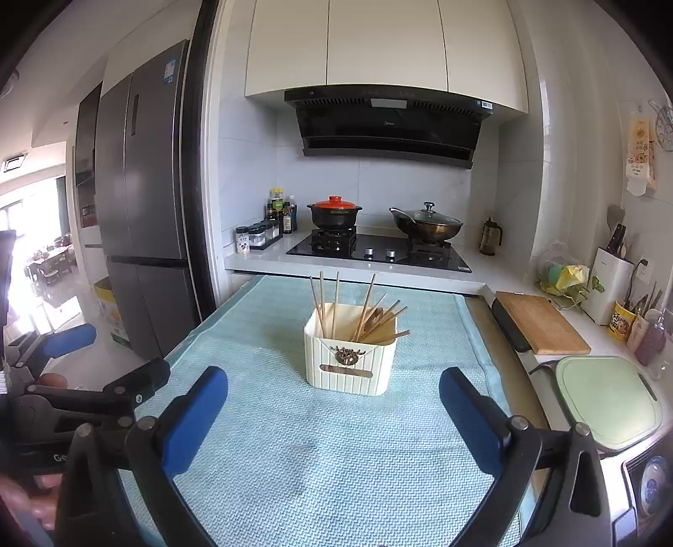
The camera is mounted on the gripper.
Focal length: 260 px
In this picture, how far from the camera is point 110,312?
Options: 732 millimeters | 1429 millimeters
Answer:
1429 millimeters
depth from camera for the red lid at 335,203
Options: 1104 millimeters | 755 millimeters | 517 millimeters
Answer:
1104 millimeters
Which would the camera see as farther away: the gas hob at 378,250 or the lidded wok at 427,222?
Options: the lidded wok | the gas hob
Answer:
the gas hob
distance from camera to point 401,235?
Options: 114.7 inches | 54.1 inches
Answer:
54.1 inches
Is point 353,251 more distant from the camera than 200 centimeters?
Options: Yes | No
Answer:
No
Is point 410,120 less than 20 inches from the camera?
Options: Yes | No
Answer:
No
